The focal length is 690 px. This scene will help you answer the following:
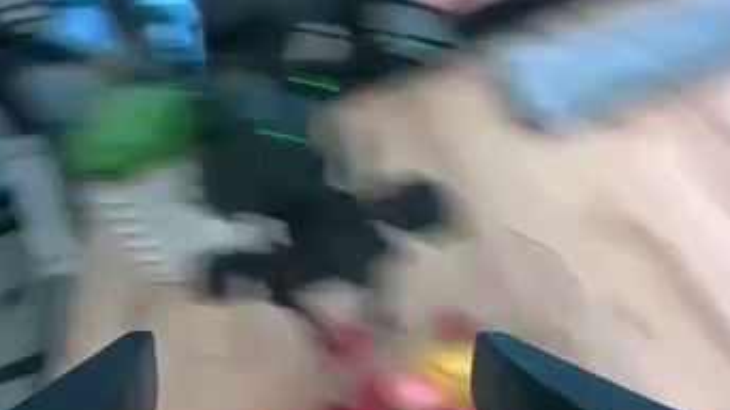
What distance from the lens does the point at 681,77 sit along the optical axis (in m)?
0.631

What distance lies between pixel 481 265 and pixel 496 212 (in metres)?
0.058

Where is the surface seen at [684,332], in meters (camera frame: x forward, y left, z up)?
(0.466, -0.199, -0.081)

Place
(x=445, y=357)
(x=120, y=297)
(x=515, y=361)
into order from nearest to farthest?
(x=515, y=361), (x=445, y=357), (x=120, y=297)

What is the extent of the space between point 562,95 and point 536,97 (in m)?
0.021

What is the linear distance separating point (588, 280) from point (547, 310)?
3.7cm

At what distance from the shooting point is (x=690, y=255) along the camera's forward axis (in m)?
0.507

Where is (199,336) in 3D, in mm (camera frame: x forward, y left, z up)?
(575, 141, -111)

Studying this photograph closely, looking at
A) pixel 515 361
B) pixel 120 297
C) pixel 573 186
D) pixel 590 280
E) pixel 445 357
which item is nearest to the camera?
pixel 515 361

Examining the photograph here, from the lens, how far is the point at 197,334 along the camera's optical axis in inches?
22.75

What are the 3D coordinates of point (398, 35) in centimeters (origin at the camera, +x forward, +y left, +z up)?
(76.8, -3.2, 18.0)

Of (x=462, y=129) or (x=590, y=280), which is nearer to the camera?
(x=590, y=280)

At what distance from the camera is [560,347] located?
47.9cm

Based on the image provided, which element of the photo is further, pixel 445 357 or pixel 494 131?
pixel 494 131

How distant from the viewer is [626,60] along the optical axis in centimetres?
66.7

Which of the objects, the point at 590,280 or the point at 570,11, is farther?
the point at 570,11

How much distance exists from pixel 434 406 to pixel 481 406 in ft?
1.024

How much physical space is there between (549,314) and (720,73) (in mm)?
283

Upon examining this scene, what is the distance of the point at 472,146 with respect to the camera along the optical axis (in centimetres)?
65.7

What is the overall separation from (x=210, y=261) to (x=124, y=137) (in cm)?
14.6

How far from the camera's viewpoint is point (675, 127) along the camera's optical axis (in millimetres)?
603

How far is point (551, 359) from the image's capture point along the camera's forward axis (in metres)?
0.099

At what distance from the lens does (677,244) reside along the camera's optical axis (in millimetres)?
517
